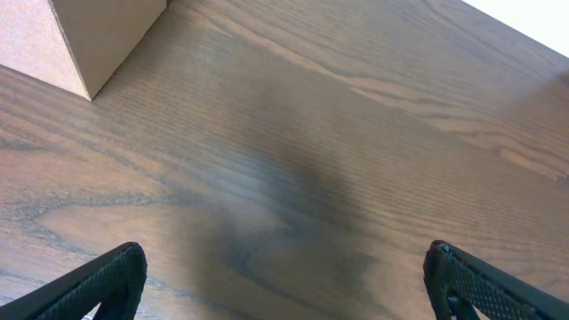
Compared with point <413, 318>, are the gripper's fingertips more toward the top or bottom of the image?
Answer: top
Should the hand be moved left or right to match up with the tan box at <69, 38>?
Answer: left
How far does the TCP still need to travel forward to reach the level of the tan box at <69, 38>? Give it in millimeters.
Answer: 121 mm
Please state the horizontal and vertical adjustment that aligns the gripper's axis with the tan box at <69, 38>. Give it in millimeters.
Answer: left: 134 mm; up: 65 mm
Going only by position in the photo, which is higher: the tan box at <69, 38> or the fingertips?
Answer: the tan box at <69, 38>
